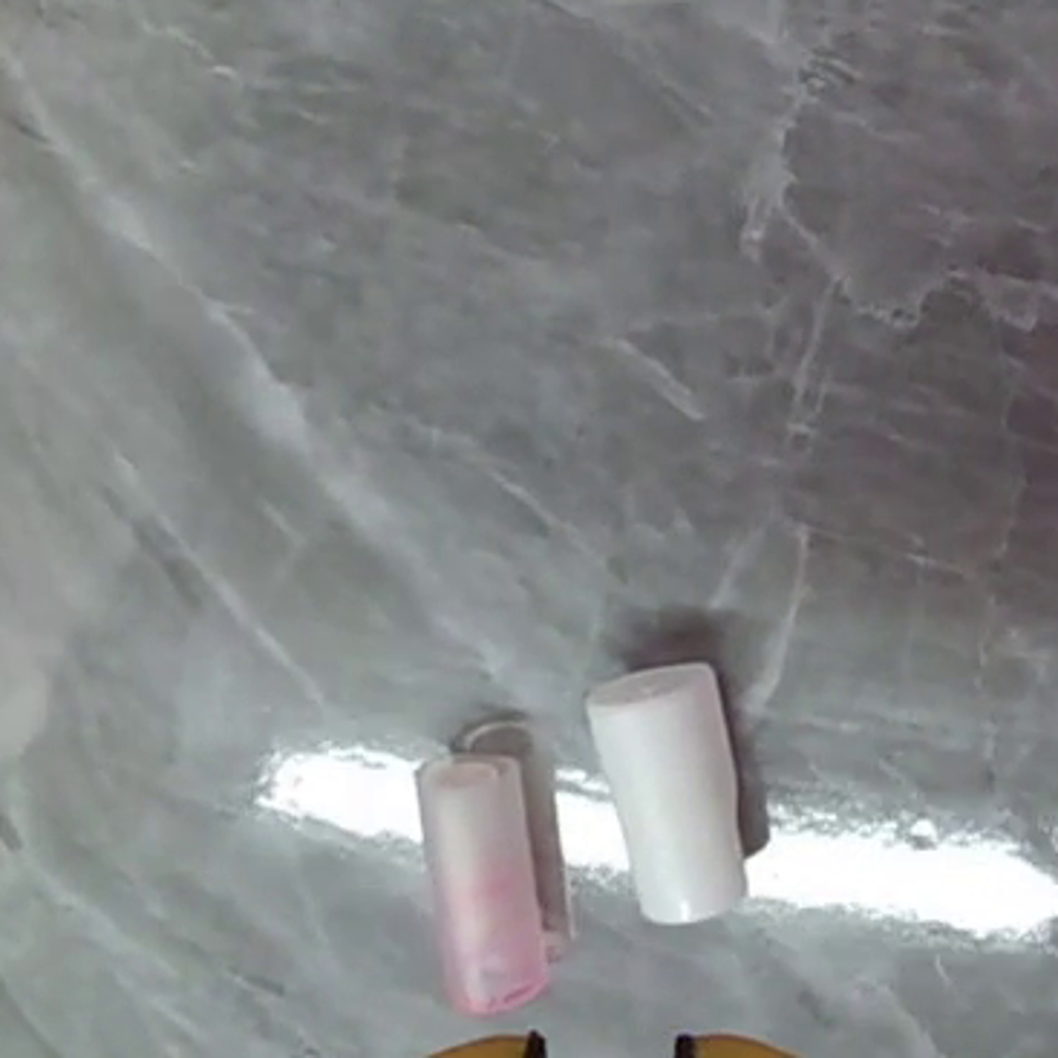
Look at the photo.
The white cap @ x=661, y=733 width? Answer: 16 mm
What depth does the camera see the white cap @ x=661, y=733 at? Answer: 149 mm
